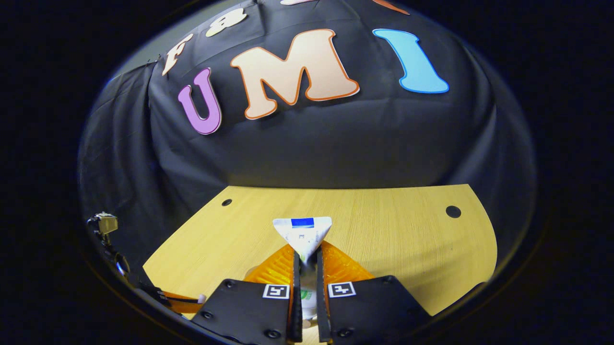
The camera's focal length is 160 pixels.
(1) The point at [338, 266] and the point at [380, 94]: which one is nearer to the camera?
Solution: point at [338, 266]
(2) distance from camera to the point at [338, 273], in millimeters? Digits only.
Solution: 83
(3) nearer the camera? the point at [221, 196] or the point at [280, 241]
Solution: point at [280, 241]
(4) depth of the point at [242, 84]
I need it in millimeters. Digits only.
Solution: 407
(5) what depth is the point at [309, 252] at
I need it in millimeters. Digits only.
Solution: 110
